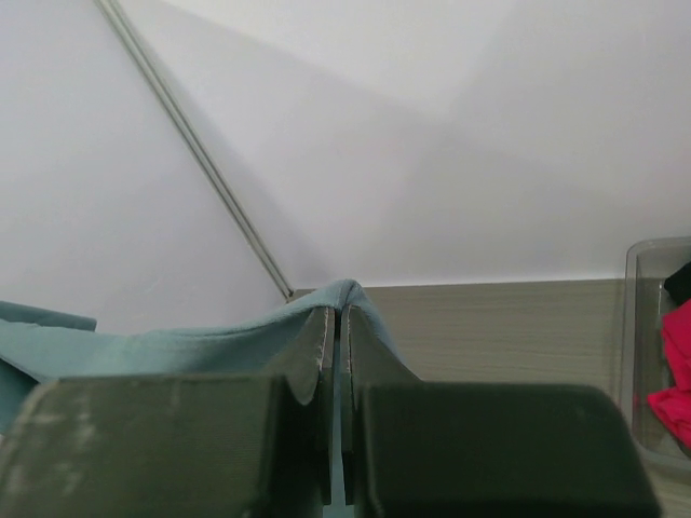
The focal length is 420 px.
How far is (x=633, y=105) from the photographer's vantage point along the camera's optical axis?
0.641 m

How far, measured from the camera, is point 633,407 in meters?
0.612

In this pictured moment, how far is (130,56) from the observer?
38.43 inches

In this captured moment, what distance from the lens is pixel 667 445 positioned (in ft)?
1.833

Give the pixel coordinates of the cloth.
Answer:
[162,348]

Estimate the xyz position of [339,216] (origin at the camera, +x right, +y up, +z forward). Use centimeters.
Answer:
(-1.9, 10.5, 105.9)

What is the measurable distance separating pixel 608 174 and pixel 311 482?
817 millimetres

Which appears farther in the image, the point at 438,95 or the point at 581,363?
the point at 438,95

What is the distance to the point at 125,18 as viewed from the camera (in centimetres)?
95.1

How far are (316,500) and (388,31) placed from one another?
78.7 cm

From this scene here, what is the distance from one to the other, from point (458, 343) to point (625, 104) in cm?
50.2

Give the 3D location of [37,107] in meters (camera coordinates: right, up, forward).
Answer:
(-0.606, 0.296, 0.817)

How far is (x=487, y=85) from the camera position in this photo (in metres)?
0.715

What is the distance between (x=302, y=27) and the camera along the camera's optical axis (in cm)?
78.7

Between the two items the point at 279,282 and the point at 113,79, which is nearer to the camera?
the point at 113,79

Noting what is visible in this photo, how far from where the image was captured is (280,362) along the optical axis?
3.53 inches

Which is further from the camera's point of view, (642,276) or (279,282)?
(279,282)

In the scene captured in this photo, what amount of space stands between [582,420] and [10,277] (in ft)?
3.177
